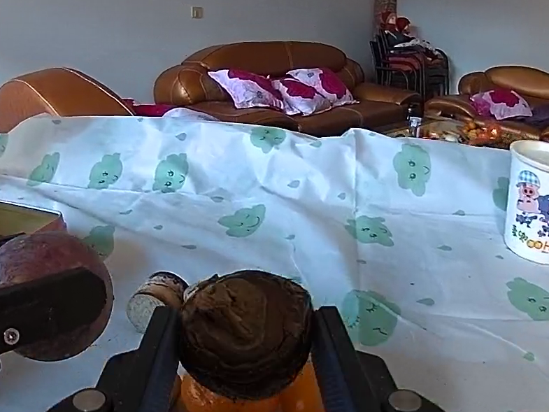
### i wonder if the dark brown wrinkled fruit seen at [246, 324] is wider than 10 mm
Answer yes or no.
yes

